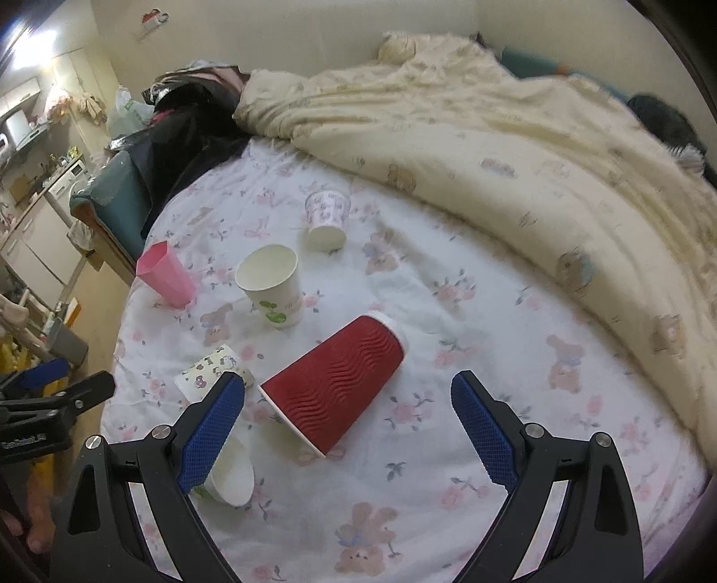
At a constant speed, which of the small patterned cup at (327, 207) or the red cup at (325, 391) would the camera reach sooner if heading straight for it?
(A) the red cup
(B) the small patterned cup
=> (A) the red cup
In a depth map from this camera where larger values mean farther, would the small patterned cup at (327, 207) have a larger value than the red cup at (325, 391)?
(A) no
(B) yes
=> (B) yes
